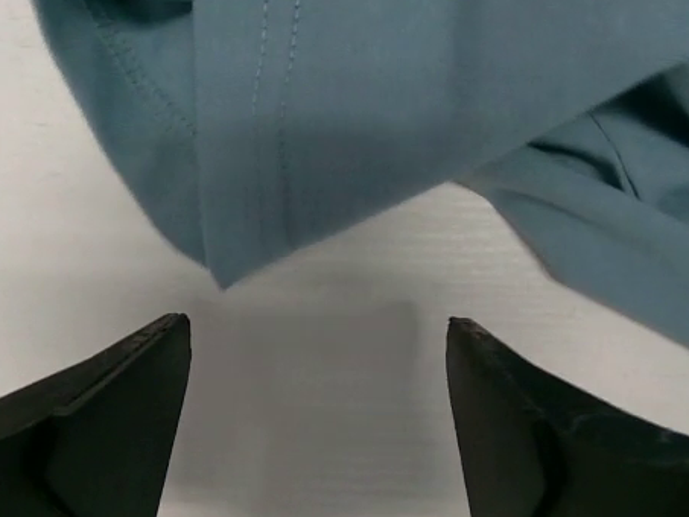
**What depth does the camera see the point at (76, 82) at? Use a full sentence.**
Relative to the camera, the point at (76, 82) sits at a depth of 15.0 centimeters.

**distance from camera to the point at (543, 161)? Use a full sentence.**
The point at (543, 161) is at a depth of 15.4 centimeters.

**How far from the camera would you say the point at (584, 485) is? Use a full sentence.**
The camera sees the point at (584, 485) at a depth of 6.3 centimeters.

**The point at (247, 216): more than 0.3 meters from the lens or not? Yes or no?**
No

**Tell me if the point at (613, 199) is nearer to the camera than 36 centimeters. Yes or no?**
Yes

